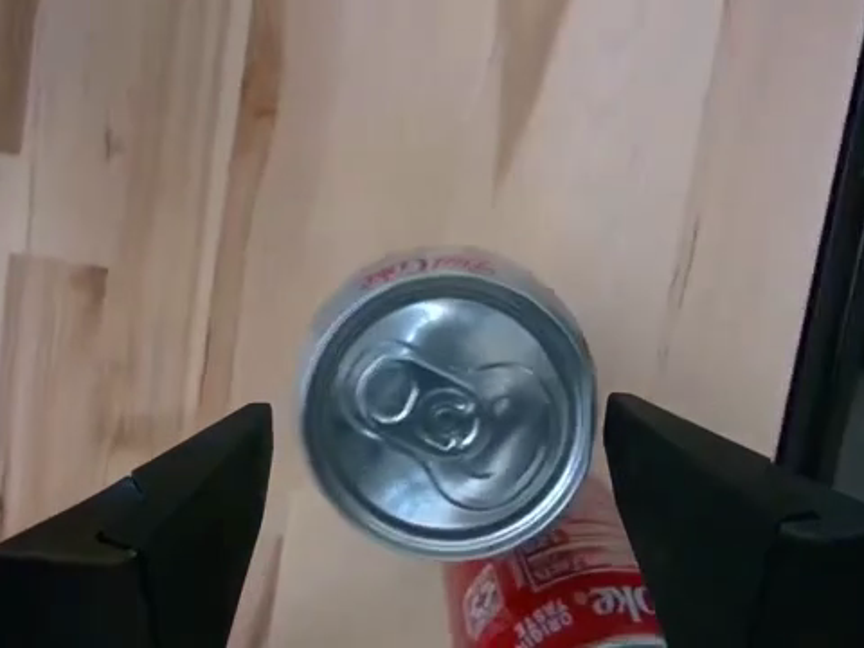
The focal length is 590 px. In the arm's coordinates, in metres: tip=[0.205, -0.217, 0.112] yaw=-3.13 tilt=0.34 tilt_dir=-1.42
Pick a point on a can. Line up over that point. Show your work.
Can: pixel (449, 380)
Where the gripper would land: (424, 428)
Error right in the picture ≈ 0.004 m
Error up in the picture ≈ 0.009 m
Picture right, in the arm's axes = (cos(yaw), sin(yaw)) = (cos(-3.13), sin(-3.13)) = (-1.000, -0.012)
Picture up, in the arm's axes = (-sin(yaw), cos(yaw)) = (0.012, -1.000)
Move = error right · picture right + error up · picture up = 0.004 · (-1.000, -0.012) + 0.009 · (0.012, -1.000) = (-0.004, -0.009) m
Goal = tip + move = (0.205, -0.217) + (-0.004, -0.009) = (0.201, -0.226) m
Distance to move = √((-0.004)² + (-0.009)²) = 0.010 m
Lined up to begin with (within 0.02 m)? 0.010 < 0.02, so yes
